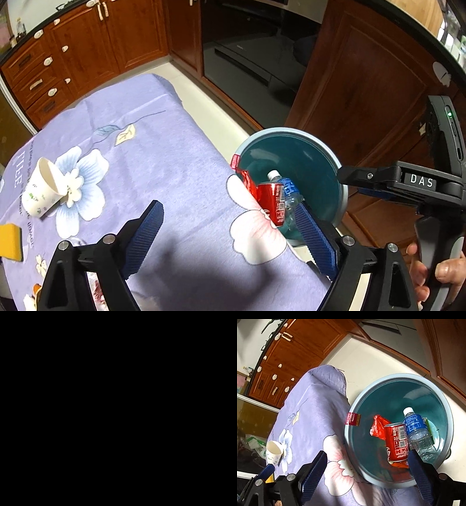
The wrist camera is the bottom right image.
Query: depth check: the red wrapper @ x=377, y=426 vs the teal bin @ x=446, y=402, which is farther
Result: the red wrapper
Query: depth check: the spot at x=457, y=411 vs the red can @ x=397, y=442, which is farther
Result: the spot at x=457, y=411
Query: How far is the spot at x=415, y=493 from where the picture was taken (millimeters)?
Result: 210 mm
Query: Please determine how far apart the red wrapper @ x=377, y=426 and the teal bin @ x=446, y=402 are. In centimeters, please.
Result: 18.7 cm
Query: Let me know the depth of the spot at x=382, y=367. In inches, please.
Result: 33.8 in
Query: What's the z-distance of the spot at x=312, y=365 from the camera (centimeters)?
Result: 133.2 cm
